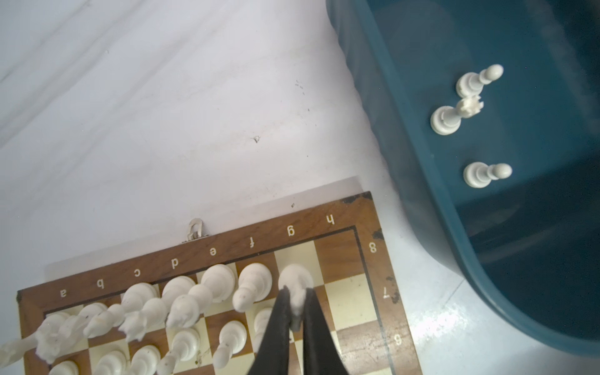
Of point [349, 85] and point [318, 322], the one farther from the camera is point [349, 85].
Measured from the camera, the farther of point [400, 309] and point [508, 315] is point [400, 309].
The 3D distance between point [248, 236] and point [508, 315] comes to 12 cm.
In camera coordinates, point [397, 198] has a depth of 15 cm.
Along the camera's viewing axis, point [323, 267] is 13 cm out.
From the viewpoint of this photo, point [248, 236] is 13 cm away.
